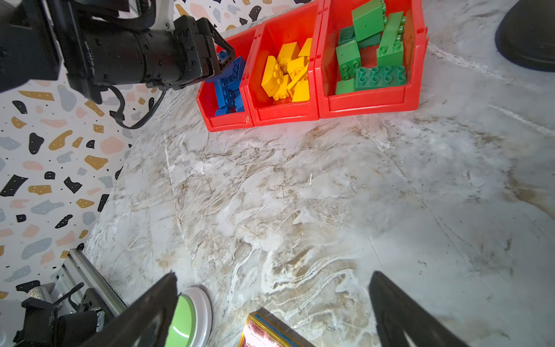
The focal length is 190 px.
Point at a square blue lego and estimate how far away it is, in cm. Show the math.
Pixel: (234, 80)
Opposite edges: (231, 89), (240, 56)
Size in pixels = sqrt((240 - 231)^2 + (89 - 56)^2) = 34 px
Actual size: about 7.3 cm
Distance = focal length * actual size / size in pixels = 190 * 7.3 / 34 = 40.8 cm
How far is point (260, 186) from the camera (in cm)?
33.5
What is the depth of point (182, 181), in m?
0.44
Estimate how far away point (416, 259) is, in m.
0.21
